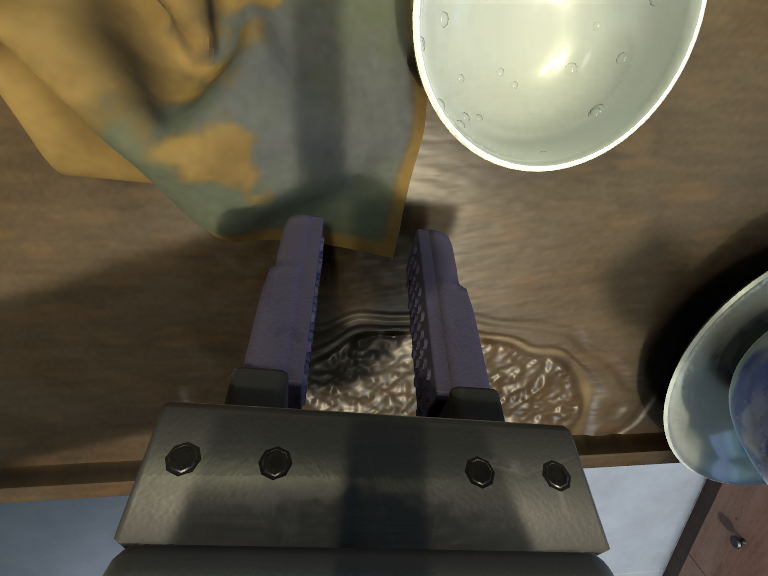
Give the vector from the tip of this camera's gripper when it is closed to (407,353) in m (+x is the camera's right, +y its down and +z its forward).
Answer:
(0.014, 0.039, 0.035)

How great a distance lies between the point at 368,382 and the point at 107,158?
0.373ft

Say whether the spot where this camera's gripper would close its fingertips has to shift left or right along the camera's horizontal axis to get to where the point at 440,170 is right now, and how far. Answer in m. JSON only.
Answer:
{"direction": "right", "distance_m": 0.023}

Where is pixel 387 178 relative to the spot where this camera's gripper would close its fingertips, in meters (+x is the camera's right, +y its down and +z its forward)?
(0.006, -0.021, 0.005)

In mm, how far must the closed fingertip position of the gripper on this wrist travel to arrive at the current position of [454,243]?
35

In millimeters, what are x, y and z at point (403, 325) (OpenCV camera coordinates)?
(7, 14, 160)

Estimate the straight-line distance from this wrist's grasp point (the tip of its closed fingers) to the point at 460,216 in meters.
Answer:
0.036

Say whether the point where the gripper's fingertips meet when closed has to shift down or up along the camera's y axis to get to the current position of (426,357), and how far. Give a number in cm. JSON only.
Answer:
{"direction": "down", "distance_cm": 3.0}

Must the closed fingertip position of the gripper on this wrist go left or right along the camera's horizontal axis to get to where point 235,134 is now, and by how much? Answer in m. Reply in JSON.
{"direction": "left", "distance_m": 0.030}

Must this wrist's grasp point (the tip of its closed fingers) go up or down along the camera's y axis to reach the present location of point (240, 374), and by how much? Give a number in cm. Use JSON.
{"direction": "down", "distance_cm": 3.0}

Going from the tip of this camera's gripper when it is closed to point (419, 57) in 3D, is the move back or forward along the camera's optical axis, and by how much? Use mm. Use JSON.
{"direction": "back", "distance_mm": 37}

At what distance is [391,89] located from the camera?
11.9 centimetres

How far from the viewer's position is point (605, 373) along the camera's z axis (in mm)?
178

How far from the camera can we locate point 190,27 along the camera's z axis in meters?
0.100

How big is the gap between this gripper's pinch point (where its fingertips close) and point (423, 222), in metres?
0.025

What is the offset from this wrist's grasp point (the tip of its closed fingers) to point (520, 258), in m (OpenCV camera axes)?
(0.054, 0.003, 0.023)

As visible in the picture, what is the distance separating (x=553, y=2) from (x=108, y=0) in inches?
4.37

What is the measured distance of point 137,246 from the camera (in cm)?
13.9

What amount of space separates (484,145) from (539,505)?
84 mm

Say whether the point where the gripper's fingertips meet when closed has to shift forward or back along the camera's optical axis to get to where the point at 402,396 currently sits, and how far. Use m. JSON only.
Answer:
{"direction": "forward", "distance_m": 0.045}
